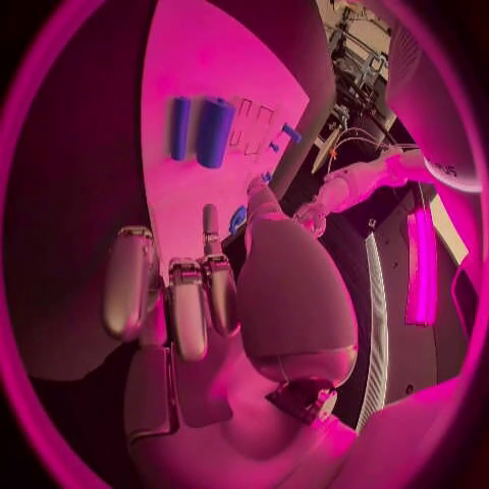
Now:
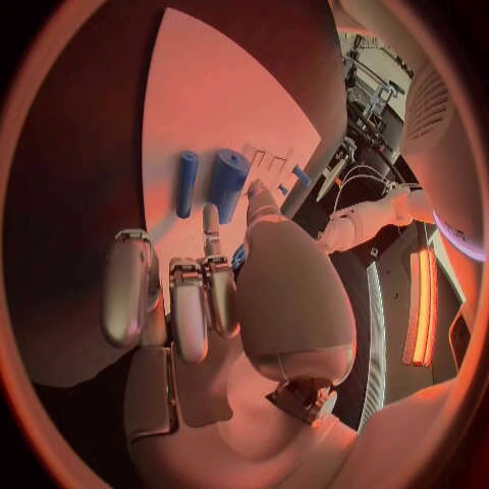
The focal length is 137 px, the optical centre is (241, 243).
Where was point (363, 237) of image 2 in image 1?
[357, 197]
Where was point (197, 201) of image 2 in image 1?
[190, 148]
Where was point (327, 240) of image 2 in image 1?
[322, 200]
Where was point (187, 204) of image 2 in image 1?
[181, 148]
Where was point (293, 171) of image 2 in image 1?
[284, 129]
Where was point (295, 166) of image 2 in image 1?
[285, 123]
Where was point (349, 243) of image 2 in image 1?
[344, 204]
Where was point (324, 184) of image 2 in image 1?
[318, 156]
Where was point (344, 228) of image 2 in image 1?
[338, 188]
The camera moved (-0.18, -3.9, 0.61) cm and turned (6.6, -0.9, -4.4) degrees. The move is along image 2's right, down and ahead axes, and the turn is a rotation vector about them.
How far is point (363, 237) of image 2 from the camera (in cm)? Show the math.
In image 1: (357, 197)
Lens distortion: too large to triangulate
Depth by eye ~ 37.7 cm
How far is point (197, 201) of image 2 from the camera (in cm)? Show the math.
In image 1: (190, 148)
Lens distortion: too large to triangulate
Depth by eye ~ 14.4 cm
